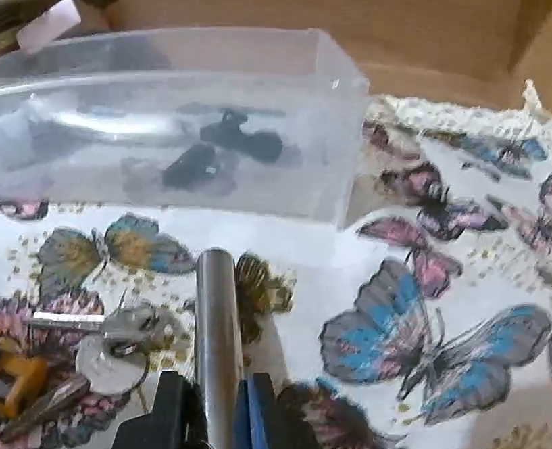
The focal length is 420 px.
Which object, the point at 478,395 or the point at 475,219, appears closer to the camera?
the point at 478,395

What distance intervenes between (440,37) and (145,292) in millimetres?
394

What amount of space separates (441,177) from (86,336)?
9.38 inches

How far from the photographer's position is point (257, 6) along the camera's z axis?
0.387 m

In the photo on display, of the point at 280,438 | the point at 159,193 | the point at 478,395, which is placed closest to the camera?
the point at 280,438

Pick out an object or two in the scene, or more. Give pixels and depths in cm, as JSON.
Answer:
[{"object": "metal tube", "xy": [214, 330], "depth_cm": 13.0}]

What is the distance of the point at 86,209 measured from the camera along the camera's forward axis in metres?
0.210

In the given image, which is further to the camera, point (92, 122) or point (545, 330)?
point (92, 122)

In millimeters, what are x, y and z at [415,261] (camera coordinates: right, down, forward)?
(68, 16, 194)

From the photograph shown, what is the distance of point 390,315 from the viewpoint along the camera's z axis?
0.164 metres

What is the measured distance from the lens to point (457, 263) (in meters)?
0.195

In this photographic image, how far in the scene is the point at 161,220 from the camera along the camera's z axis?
205 mm

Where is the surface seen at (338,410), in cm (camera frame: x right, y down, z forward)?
(2.2, 6.0, 12.6)

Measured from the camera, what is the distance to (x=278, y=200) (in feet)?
0.683

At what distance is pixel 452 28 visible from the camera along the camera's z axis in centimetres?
37.8

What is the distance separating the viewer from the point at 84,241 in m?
0.188

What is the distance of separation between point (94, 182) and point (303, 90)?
0.117 meters

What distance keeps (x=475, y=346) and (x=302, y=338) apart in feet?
0.219
